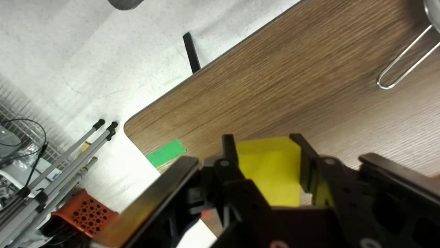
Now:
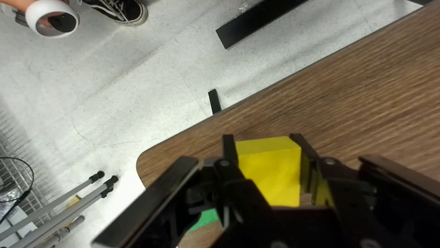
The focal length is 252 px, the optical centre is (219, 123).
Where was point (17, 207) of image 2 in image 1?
[40, 158]
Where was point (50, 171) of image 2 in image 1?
[56, 124]
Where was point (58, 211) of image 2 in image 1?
[74, 156]
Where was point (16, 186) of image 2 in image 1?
[33, 142]
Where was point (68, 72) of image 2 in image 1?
[46, 31]
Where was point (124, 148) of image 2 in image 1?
[117, 97]
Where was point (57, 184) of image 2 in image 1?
[66, 135]
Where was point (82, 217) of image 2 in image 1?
[95, 158]
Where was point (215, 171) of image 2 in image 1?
on the gripper
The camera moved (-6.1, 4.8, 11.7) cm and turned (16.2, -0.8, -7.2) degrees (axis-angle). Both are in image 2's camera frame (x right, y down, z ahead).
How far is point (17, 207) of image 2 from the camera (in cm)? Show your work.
In image 1: (40, 158)
Lens distortion: small
Corrected for the turn = (40, 158) rotated by (-16.2, 0.8, 7.2) degrees = (25, 210)
Disparity in x = 25 - 17 = 8 px, too small to triangulate
Depth ≈ 93.0 cm
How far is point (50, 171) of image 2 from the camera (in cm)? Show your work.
In image 1: (56, 124)
Lens distortion: small
Corrected for the turn = (56, 124) rotated by (-16.2, 0.8, 7.2) degrees = (53, 176)
Disparity in y = 176 - 171 = 5 px, too small to triangulate
Depth ≈ 106.0 cm
